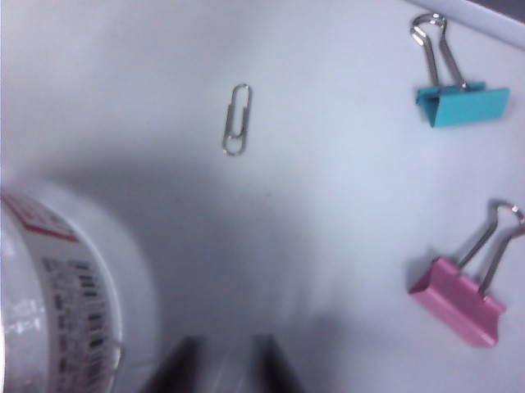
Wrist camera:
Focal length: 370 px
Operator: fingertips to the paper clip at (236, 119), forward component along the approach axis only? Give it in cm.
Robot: 6.9 cm
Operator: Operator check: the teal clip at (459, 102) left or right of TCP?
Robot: right
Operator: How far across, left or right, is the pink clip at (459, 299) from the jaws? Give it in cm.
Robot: 6.8 cm to the right
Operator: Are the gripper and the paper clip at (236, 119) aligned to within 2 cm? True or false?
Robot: false
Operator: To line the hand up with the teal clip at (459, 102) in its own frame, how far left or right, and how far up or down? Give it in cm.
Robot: 7.3 cm to the right, 4.2 cm up
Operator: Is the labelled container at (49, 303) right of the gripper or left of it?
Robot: left
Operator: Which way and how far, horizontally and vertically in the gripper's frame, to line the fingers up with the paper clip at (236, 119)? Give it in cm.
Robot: 0.4 cm to the left, 3.4 cm up
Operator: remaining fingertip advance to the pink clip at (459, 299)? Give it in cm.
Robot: 2.2 cm
